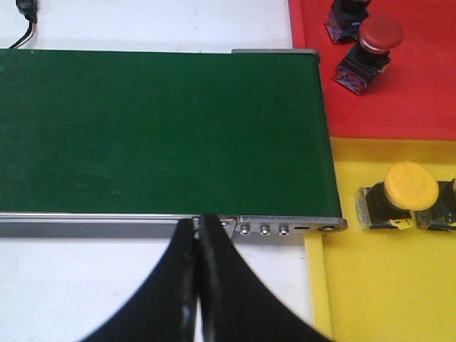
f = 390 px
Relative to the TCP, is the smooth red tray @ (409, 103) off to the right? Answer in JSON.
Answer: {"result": true}
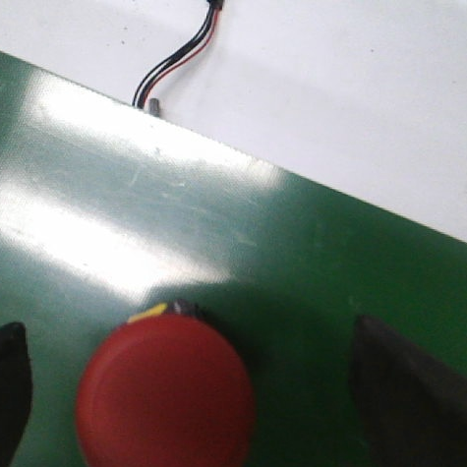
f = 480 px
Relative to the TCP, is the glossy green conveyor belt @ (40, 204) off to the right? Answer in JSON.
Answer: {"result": false}
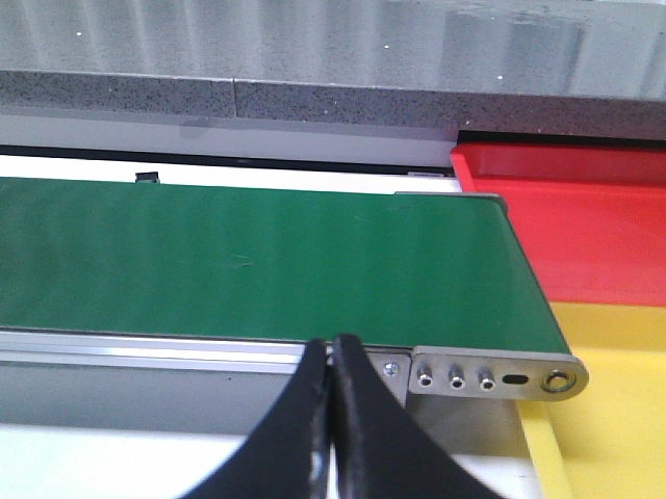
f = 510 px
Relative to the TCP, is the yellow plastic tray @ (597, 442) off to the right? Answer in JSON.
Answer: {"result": true}
